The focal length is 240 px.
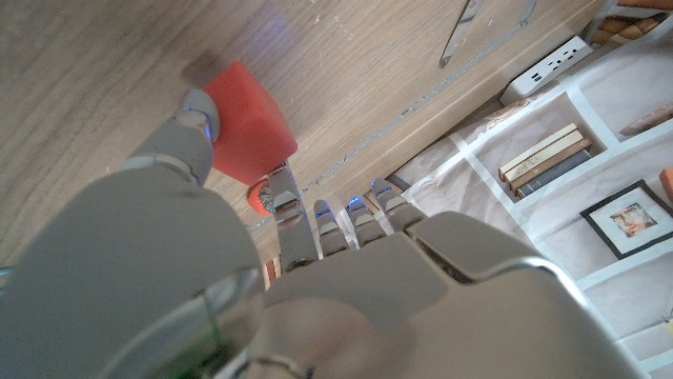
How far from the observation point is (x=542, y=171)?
1.535 ft

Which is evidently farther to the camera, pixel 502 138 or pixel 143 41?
pixel 502 138

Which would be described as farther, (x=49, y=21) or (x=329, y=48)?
(x=329, y=48)

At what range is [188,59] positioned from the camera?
141mm

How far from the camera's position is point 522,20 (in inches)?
12.09

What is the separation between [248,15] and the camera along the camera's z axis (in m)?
0.139

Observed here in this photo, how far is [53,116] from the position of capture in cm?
13.0

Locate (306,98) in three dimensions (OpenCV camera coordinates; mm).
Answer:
(-23, -83, 220)

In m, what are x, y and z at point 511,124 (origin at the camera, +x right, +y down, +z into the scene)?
(0.370, -0.133, 0.483)

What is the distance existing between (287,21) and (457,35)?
0.205 meters

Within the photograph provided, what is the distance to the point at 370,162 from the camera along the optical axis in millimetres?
452

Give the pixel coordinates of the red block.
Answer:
[249, 122]

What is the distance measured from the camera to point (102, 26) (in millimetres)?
111

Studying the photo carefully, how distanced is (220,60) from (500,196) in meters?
0.549

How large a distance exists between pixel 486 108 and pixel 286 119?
0.498 m

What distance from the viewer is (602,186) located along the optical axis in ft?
1.429

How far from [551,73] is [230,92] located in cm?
60.5

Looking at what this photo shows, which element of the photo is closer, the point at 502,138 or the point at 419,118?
the point at 419,118
